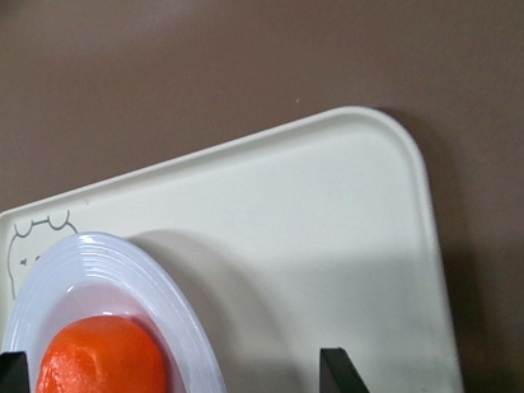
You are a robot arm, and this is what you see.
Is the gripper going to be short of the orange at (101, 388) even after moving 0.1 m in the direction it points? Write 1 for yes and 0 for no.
0
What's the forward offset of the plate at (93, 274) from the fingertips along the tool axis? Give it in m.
Approx. 0.145 m.
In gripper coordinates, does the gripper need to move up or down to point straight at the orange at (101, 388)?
Down.
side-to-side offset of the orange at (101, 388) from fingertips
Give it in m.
0.042 m left.
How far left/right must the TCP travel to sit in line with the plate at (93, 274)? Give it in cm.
6.0 cm left.
